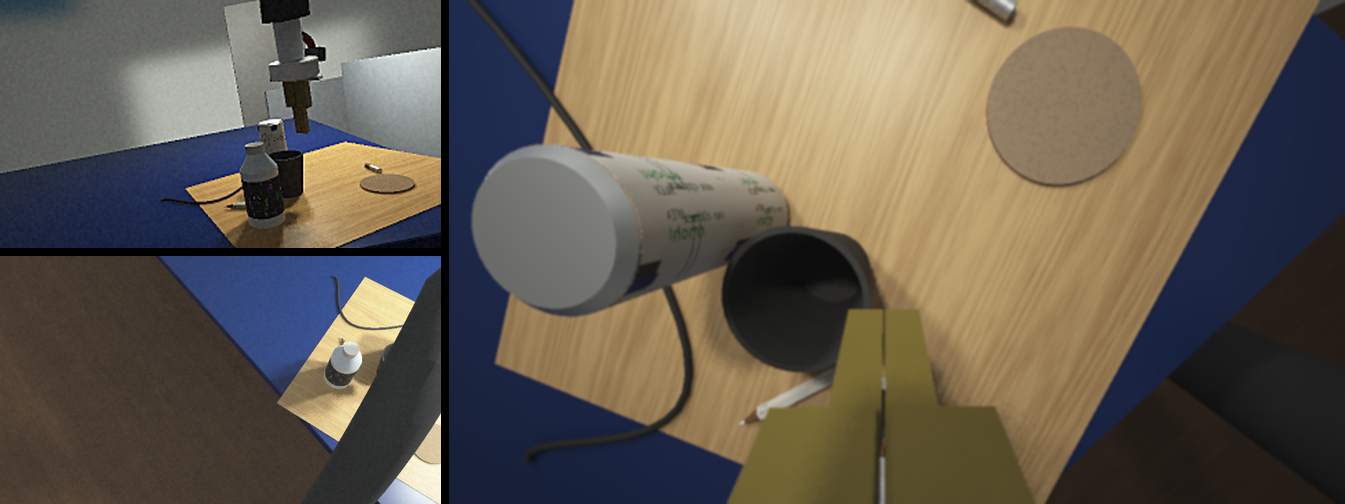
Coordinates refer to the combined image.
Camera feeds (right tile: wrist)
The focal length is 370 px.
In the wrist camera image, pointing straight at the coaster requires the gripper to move up.
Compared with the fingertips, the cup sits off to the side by 5.5 cm to the left.
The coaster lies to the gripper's right.
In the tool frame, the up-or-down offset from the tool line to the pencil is 10.7 cm down.
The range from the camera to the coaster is 21.5 cm.
